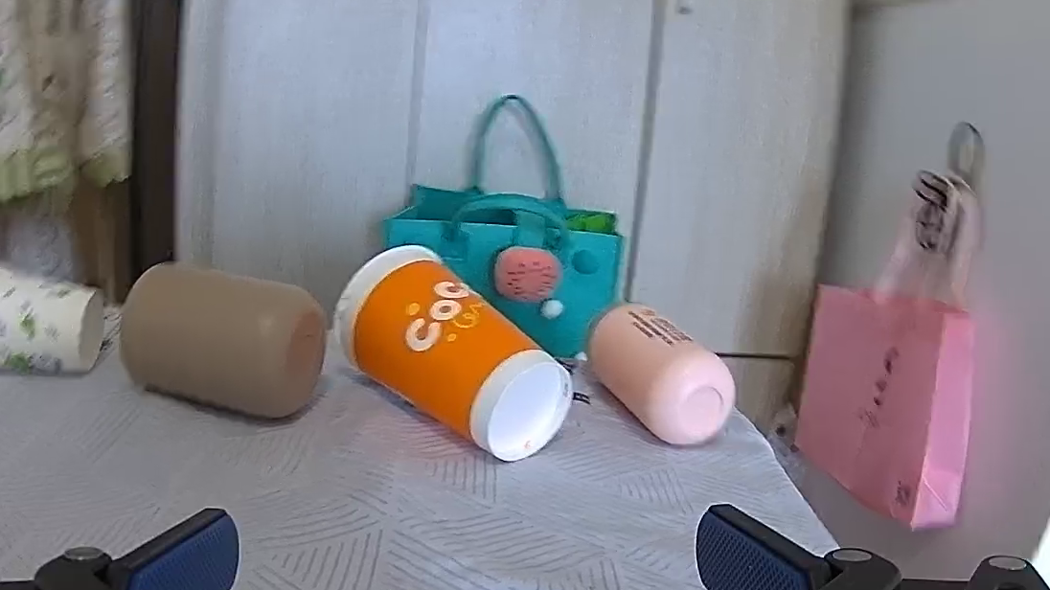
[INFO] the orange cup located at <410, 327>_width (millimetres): 69
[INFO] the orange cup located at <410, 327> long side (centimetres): 15.2
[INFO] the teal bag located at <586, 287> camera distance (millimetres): 885
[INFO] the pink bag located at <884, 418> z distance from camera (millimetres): 796
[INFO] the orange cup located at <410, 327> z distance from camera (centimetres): 39.6
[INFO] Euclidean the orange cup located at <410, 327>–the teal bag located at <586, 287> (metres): 0.526
